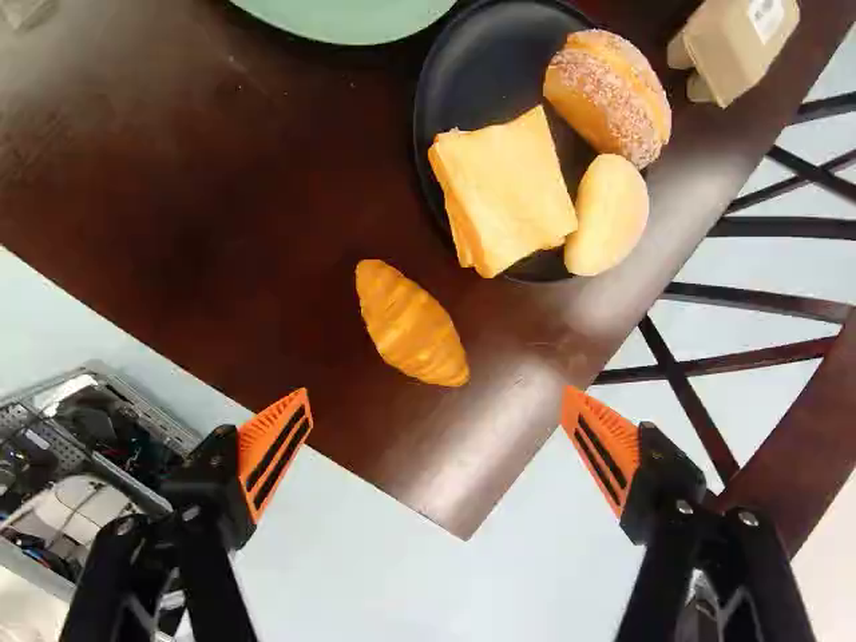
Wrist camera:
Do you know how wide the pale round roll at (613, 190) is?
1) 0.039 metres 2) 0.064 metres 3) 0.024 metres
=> 2
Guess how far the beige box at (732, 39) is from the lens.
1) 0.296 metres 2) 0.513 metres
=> 1
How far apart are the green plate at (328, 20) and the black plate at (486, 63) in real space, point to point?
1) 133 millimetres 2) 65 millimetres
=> 1
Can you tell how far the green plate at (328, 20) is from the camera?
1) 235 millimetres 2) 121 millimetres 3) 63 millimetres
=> 1
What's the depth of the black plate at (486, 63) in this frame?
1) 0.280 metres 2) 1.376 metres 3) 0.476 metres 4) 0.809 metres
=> 1
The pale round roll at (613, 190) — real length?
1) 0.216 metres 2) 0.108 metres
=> 2
